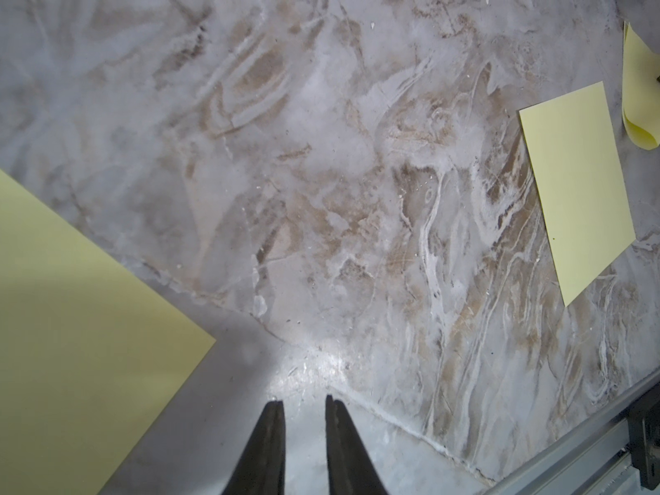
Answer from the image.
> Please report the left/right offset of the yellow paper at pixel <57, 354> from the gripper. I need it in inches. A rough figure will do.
3 in to the left
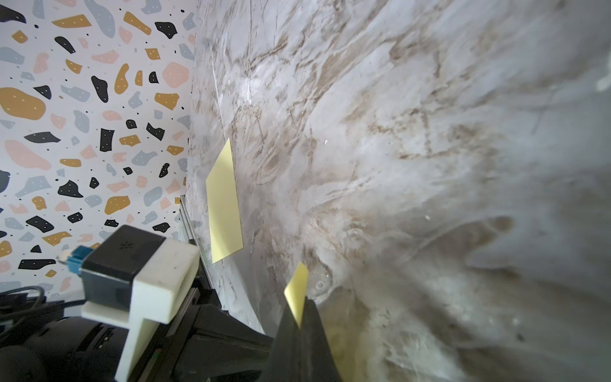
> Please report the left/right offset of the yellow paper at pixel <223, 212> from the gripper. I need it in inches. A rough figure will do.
5 in to the left
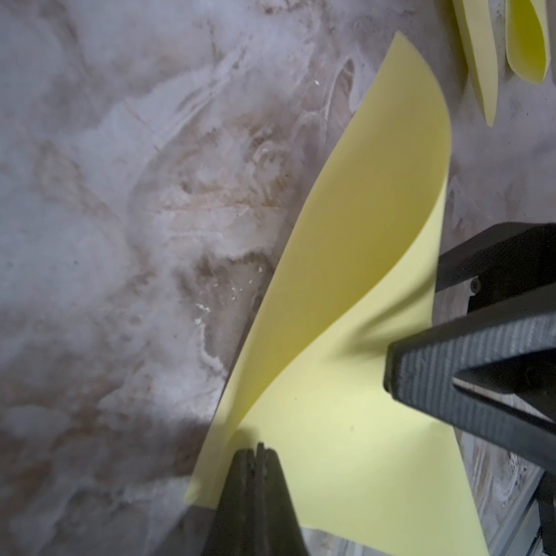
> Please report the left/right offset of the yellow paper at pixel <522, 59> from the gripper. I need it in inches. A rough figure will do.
8 in to the right
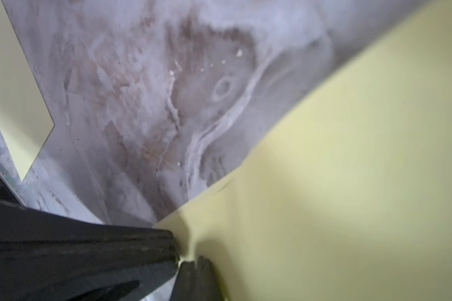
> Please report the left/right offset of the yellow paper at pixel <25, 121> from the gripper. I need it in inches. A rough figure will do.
6 in to the left
